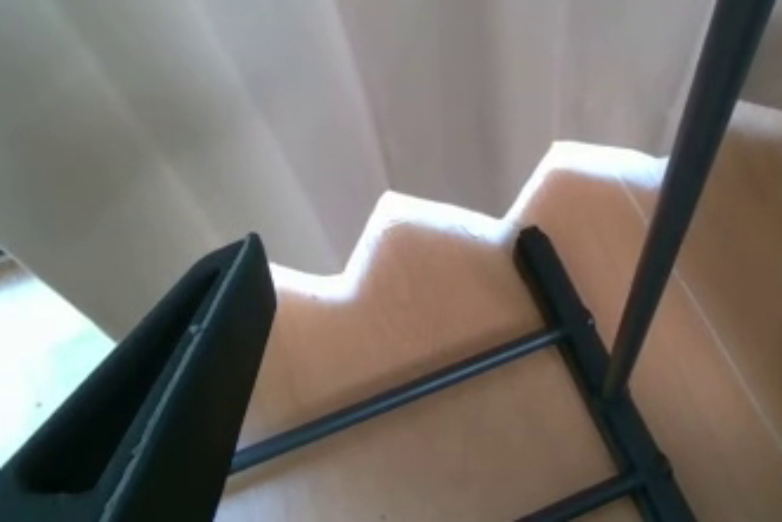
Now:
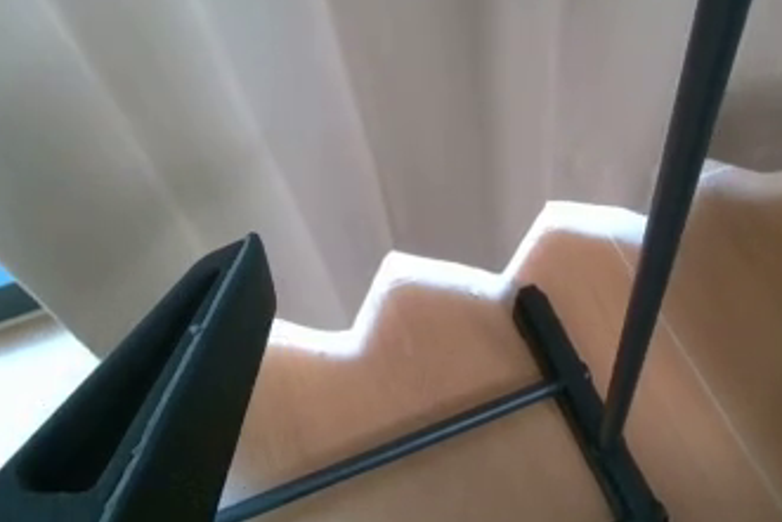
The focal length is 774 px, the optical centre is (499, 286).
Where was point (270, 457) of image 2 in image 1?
[263, 406]
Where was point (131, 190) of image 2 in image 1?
[103, 130]
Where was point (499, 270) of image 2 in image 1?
[501, 215]
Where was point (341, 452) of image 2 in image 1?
[336, 401]
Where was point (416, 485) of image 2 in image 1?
[415, 435]
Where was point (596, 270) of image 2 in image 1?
[602, 212]
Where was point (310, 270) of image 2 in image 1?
[299, 216]
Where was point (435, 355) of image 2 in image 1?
[433, 300]
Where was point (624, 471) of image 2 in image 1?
[629, 423]
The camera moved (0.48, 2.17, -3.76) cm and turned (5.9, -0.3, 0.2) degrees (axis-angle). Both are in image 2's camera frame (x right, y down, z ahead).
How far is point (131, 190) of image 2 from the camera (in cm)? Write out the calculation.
Same point in image 1: (103, 130)
Lens distortion: small
With the camera's turn undone = (103, 130) rotated by (-5.9, 0.3, -0.2) degrees = (114, 213)
Shift in y = 213 - 190 = 23 px
Pixels from centre = 213 - 286 = -73 px
Depth = (focal length · move down - pixels from centre · move ahead) / shift = (774 · 2.17 - (-73) · (-3.76)) / 23 = (1679.58 - 274.48) / 23 = 1405.1 / 23 = 61.1 cm
